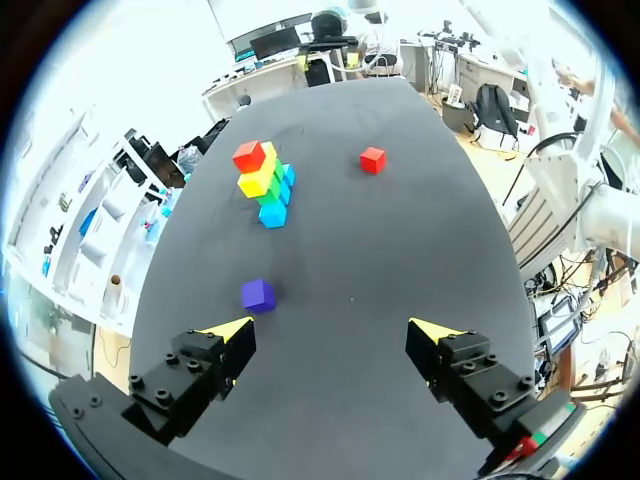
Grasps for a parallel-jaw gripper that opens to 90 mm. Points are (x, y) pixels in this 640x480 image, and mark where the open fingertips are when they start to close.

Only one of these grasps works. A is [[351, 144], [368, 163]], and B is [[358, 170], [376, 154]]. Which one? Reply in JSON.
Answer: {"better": "B", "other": "finger_hits_object"}

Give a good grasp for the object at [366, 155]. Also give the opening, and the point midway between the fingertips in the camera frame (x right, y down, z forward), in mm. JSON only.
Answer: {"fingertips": [[349, 165], [392, 173]], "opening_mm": 76, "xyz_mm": [67, -126, 328]}

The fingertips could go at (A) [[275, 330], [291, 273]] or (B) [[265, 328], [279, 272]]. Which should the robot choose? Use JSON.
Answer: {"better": "B", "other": "slips"}

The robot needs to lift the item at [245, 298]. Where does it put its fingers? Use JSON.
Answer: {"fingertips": [[259, 277], [266, 321]]}

